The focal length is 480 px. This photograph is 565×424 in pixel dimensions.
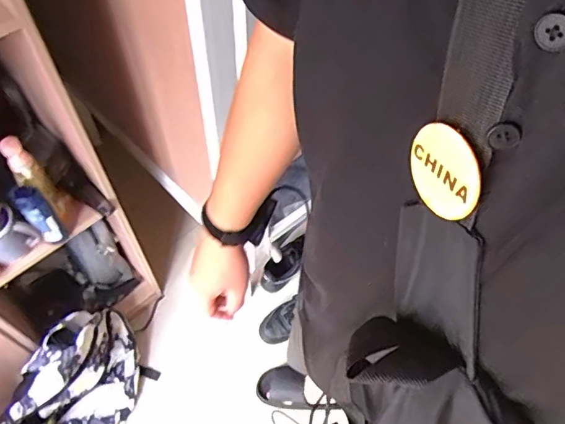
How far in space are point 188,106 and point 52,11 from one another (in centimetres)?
28.0

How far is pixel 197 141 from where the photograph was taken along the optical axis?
3.614 feet

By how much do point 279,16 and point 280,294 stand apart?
1301 millimetres

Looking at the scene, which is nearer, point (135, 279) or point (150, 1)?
point (150, 1)

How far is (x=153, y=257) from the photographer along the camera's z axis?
63.02 inches

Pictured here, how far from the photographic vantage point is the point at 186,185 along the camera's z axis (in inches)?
54.28

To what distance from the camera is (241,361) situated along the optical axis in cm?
154.5

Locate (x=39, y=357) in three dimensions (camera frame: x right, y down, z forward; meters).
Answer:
(-0.574, 0.345, 1.144)

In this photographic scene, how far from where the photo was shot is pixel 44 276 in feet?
4.87

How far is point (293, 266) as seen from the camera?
154.5 cm

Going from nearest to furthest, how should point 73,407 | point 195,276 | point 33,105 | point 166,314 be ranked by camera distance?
point 195,276
point 33,105
point 73,407
point 166,314

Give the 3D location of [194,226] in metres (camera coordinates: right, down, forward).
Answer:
(-0.318, 0.053, 1.754)

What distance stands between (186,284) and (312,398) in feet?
1.86

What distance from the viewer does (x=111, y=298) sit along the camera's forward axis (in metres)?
1.47

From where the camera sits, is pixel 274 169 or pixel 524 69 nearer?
pixel 524 69

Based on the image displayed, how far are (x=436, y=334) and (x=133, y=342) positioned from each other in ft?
4.33

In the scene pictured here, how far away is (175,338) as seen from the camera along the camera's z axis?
1530 millimetres

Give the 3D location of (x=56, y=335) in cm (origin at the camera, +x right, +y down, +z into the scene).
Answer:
(-56.5, 30.8, 120.6)

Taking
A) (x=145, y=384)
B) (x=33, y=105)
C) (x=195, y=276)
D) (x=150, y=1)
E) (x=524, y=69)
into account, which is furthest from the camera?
(x=145, y=384)

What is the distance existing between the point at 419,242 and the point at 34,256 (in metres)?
0.98

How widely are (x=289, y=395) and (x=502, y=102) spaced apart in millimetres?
1338

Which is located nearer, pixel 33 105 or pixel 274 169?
pixel 274 169

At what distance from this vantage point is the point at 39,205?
3.011 ft
